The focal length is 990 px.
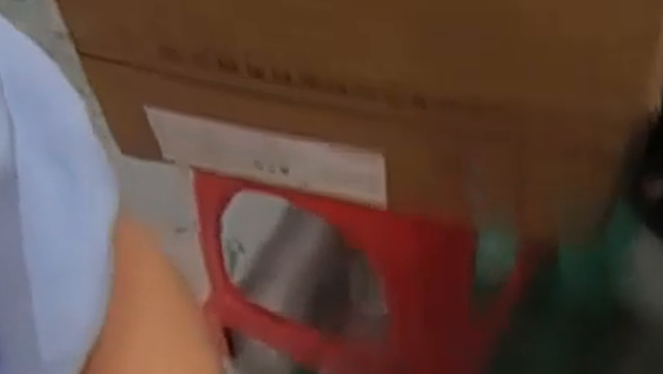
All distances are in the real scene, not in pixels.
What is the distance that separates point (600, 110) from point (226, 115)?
270 millimetres

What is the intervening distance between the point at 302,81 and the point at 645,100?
0.23 metres

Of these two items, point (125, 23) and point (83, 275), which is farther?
point (125, 23)

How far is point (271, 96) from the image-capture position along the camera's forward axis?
27.44 inches

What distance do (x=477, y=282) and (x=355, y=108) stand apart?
0.54 meters

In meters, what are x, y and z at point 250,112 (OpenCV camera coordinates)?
(-0.055, -0.052, 0.725)

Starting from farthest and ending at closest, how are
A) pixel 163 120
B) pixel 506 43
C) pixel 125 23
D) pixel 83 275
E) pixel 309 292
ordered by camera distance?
pixel 309 292 > pixel 163 120 > pixel 125 23 > pixel 506 43 > pixel 83 275

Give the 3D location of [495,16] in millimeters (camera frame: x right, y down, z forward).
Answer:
(95, -98, 569)

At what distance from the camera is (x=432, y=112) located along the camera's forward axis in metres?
0.67

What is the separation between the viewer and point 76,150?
0.32 meters

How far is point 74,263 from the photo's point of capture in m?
0.31

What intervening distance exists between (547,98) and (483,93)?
0.04 meters

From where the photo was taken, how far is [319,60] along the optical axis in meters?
0.65

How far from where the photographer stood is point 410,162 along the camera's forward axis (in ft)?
2.43

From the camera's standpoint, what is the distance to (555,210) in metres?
0.76

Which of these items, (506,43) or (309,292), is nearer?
(506,43)

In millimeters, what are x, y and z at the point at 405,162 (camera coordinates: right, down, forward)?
(55, -19, 740)

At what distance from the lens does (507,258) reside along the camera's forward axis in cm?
115.0

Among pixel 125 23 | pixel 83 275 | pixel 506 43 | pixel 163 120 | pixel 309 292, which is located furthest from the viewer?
pixel 309 292

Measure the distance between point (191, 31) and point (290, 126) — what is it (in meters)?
0.10

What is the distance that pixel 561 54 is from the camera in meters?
0.58

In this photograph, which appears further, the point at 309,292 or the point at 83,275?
the point at 309,292

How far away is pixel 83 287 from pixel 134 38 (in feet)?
1.33
